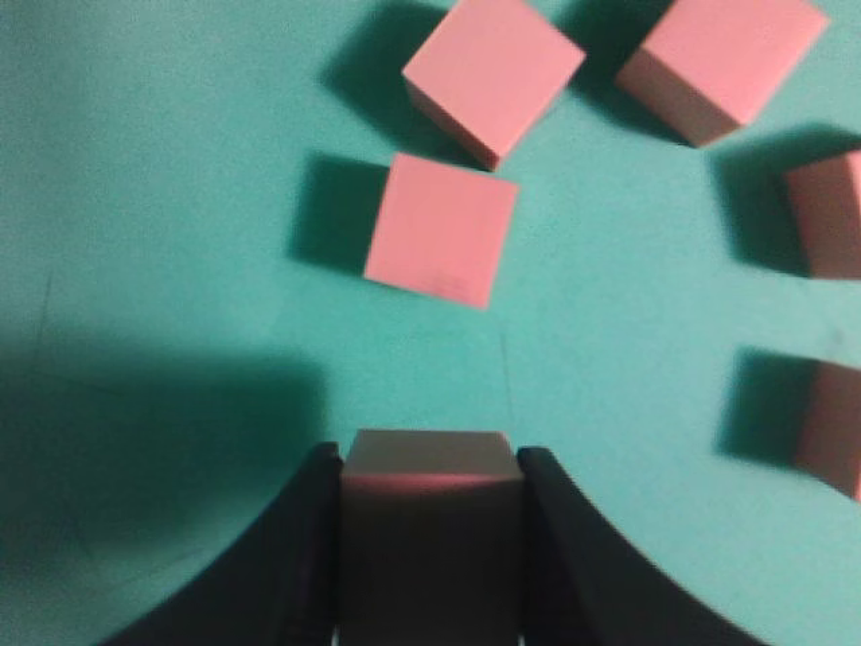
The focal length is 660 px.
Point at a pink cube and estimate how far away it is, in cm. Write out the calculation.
Location: (494, 63)
Endpoints: (437, 25), (540, 114)
Span in pixels = sqrt((540 - 437)**2 + (114 - 25)**2) = 136 px
True span ~ 3.1 cm
Distance = focal length * true span / span in pixels = 660 * 3.1 / 136 = 15.0 cm
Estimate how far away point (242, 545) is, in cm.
8.3
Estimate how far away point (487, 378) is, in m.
0.185
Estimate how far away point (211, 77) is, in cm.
18.3
